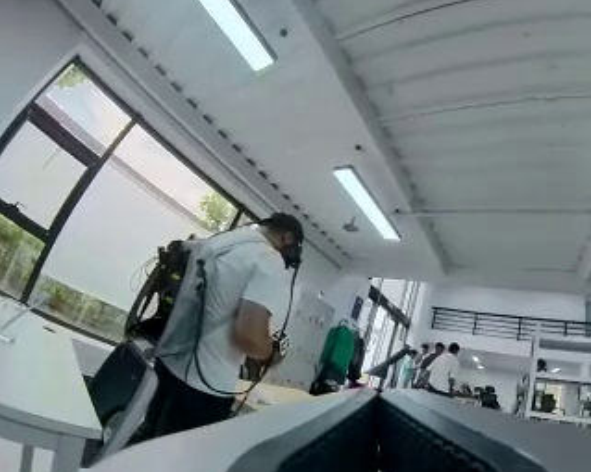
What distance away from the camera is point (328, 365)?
4315 millimetres

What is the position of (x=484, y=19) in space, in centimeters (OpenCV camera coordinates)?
(94.1, -123.6, 108.5)

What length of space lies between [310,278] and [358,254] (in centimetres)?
96.3

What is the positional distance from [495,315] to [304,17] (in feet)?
16.776

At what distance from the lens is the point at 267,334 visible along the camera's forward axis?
0.941 metres

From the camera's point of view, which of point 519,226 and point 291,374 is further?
point 291,374

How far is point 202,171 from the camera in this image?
347.5 cm

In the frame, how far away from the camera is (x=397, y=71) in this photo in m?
1.655

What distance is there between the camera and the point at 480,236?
107.50 inches

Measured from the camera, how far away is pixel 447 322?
177.09 inches

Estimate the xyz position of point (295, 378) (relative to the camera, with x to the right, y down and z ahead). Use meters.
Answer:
(-0.067, 1.881, 3.492)

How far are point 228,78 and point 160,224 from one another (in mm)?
1763

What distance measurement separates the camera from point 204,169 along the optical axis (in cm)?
343.2

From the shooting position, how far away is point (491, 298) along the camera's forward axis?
425.7 cm

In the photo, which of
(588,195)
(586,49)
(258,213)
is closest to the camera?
(586,49)

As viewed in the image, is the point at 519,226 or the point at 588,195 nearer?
the point at 588,195

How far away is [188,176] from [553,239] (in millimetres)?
4265

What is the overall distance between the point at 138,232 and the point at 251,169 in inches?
57.64

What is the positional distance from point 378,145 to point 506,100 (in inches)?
39.99

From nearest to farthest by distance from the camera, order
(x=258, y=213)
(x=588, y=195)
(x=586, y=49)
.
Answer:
(x=586, y=49) < (x=588, y=195) < (x=258, y=213)

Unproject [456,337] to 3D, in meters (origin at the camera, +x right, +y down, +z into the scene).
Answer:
(2.867, 1.890, 4.299)

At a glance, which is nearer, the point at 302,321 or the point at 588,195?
the point at 588,195

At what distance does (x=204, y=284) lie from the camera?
98.6cm
